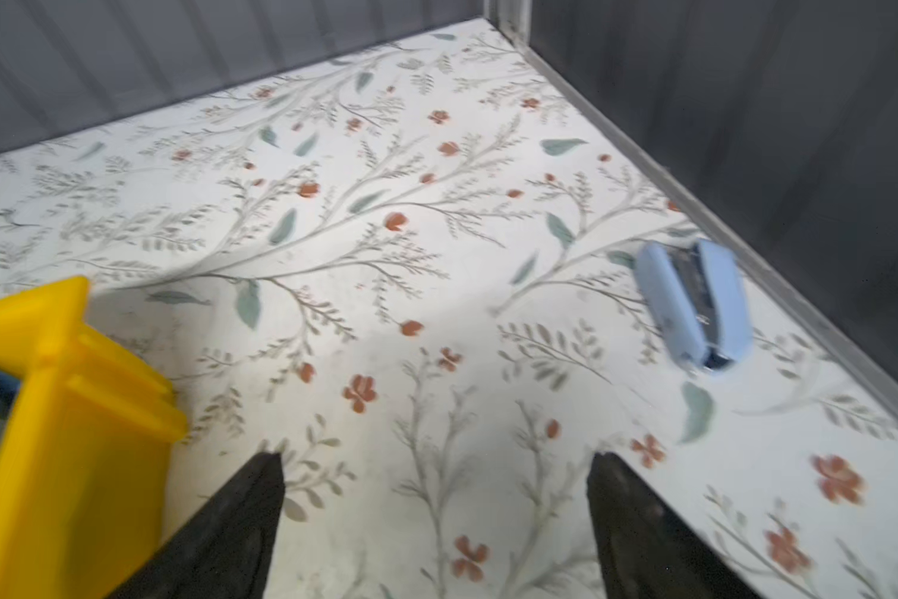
The distance between the lens and the yellow bin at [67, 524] is 12.3cm.
The TCP, moving up or down in the tool frame to center on the yellow bin, needs to go 3.8cm down.
